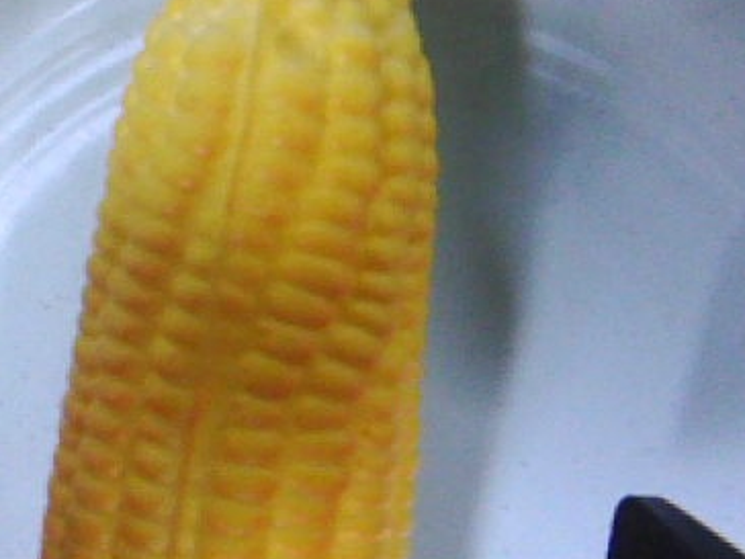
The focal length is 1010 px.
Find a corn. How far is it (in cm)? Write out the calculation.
Location: (226, 529)
Edge pixels: (81, 331), (420, 372)
Span in pixels = √((420 − 81)² + (372 − 331)²) = 341 px
Actual span ≈ 4.1 cm
Distance from the camera = focal length × actual span / span in pixels = 1010 × 4.1 / 341 = 12.1 cm
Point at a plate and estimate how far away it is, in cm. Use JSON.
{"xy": [690, 295], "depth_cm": 14.7}
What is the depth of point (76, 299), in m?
0.16
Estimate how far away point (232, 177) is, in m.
0.11
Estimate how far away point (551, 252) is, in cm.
15.0
